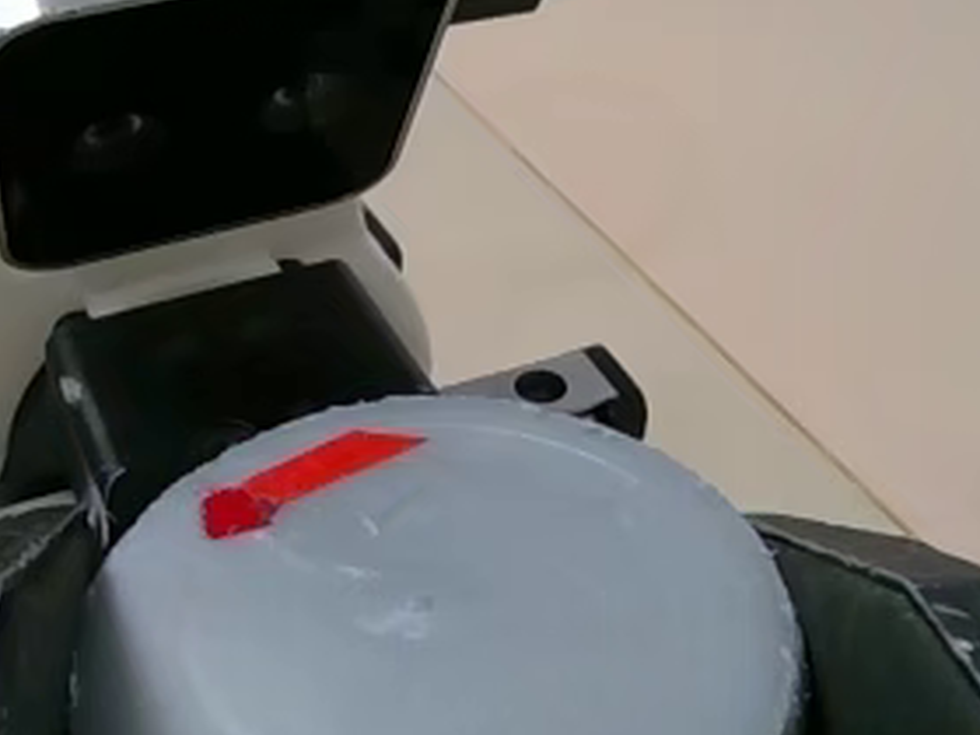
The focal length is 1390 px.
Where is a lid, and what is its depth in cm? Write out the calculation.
Position in the image: (435, 705)
Opposite edges: (75, 714), (796, 714)
Apparent size = 796 - 75 = 721 px
Real size ~ 4.4 cm
Distance from the camera = focal length * real size / apparent size = 1390 * 4.4 / 721 = 8.5 cm
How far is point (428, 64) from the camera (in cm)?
12.7
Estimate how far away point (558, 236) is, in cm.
48.0
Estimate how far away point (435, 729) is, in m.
0.081
